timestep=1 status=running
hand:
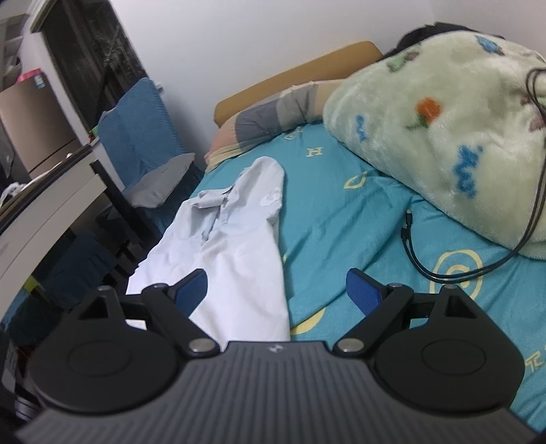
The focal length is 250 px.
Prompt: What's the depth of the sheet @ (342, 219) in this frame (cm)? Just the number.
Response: 38.0

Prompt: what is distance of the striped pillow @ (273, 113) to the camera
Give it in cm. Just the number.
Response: 80.1

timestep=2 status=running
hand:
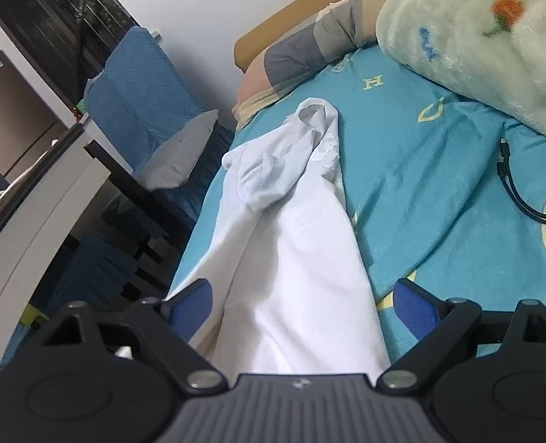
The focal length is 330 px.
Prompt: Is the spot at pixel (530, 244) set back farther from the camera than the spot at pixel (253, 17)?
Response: no

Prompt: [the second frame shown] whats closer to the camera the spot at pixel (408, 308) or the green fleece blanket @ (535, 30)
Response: spot at pixel (408, 308)

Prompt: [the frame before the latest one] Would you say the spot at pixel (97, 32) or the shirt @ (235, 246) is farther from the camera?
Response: spot at pixel (97, 32)

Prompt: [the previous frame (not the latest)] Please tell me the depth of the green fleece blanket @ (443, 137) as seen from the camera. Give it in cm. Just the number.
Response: 25.0

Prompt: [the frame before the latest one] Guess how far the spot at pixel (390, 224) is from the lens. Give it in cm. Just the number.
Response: 33.5

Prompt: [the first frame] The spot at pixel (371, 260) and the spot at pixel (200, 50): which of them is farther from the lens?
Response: spot at pixel (200, 50)

